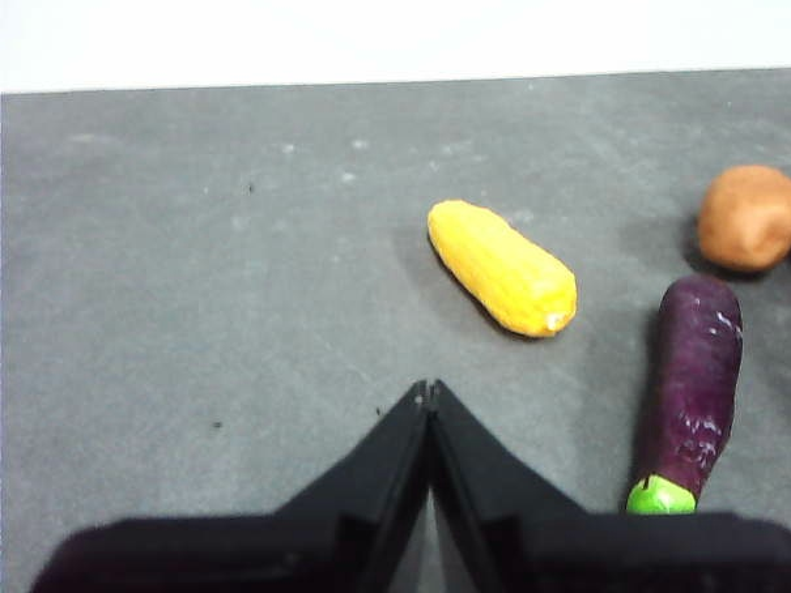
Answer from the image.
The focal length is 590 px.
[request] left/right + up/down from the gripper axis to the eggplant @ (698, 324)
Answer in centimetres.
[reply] 12.4 centimetres right and 4.3 centimetres down.
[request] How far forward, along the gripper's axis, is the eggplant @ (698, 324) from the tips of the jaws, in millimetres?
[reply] 134 millimetres.
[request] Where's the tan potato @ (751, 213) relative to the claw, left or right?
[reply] Right.
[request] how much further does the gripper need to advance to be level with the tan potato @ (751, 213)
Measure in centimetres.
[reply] 22.1 centimetres.
